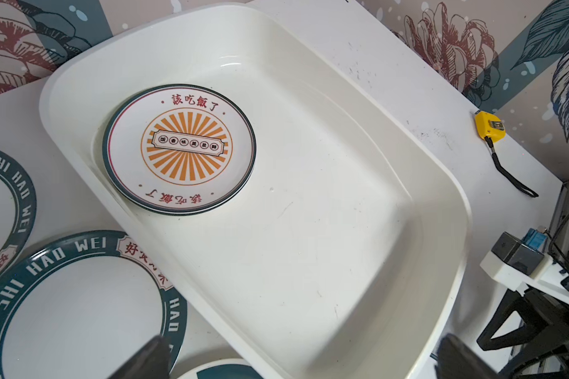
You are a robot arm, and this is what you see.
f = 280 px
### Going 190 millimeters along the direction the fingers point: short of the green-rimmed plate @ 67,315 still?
no

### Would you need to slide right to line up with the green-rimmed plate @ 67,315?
no

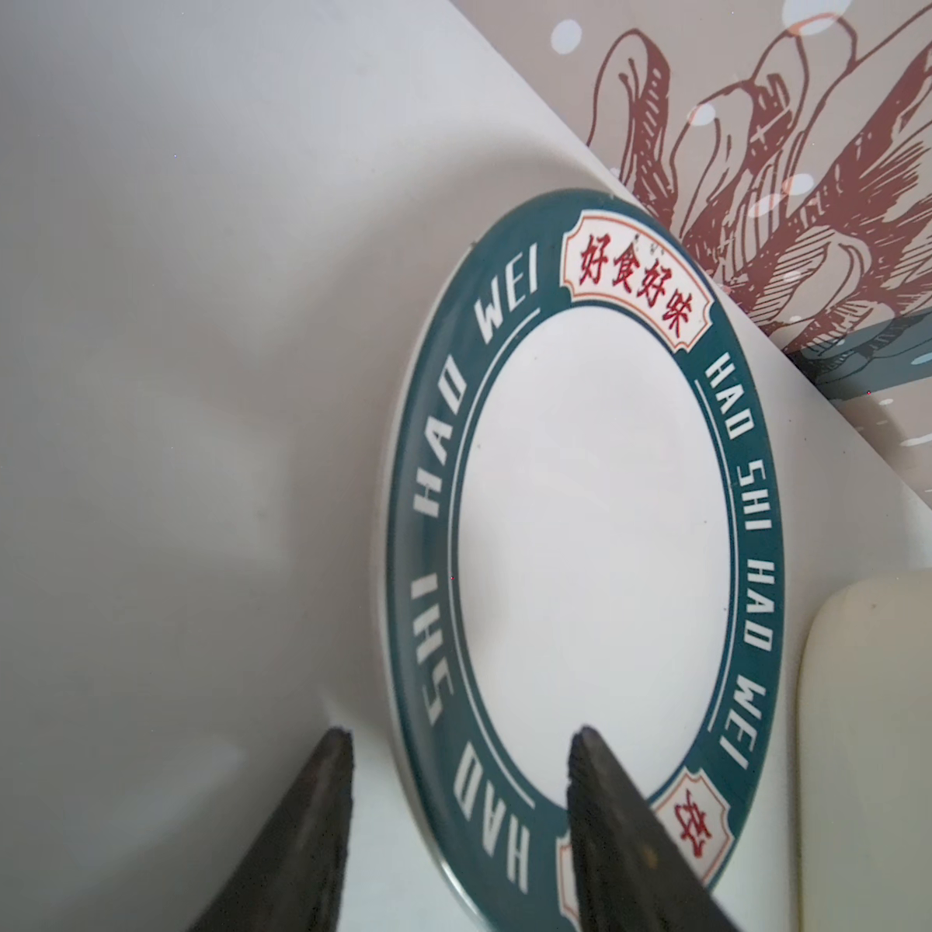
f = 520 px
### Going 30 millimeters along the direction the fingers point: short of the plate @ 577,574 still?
yes

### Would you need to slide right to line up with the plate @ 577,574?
yes

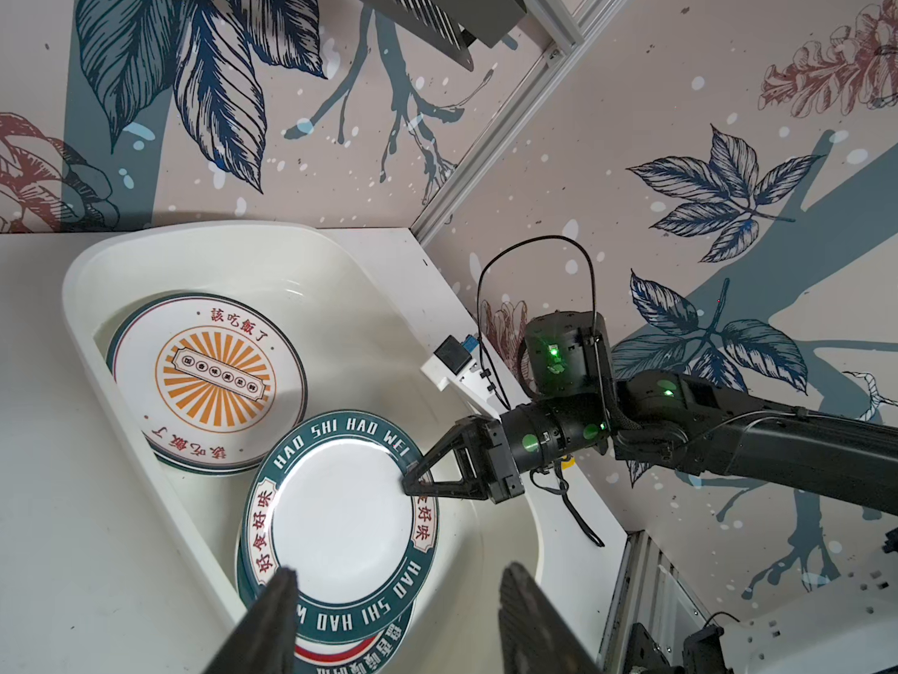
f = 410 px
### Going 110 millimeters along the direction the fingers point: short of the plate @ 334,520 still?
yes

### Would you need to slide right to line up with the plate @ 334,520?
no

